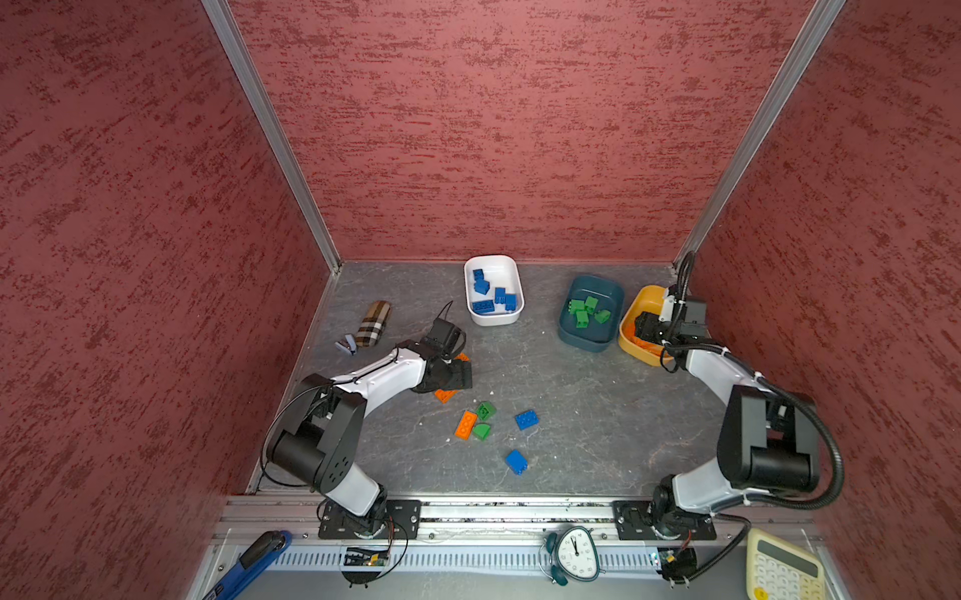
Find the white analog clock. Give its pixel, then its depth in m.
(570, 553), 0.688 m
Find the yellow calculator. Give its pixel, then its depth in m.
(778, 569), 0.688 m
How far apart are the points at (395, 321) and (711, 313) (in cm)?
96.7
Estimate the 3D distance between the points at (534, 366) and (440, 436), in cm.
30.9
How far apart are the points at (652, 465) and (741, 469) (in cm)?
41.5
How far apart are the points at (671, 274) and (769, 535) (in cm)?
75.8
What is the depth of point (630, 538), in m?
0.74
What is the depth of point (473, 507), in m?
0.79
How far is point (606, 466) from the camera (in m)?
0.83
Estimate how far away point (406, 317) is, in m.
1.10
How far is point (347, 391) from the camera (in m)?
0.49
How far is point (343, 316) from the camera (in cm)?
110.0
